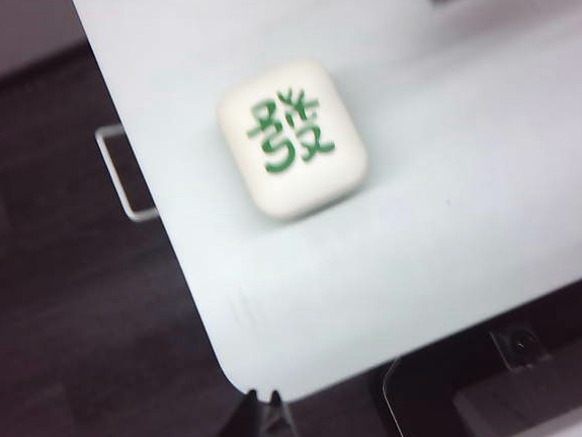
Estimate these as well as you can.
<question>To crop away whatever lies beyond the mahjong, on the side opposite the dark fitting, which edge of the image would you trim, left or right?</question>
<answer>left</answer>
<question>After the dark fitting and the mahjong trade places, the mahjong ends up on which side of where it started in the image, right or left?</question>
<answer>right</answer>
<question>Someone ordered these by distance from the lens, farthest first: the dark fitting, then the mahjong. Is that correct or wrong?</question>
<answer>correct</answer>
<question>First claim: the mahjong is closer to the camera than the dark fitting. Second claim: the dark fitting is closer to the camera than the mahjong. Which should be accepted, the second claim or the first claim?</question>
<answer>the first claim</answer>
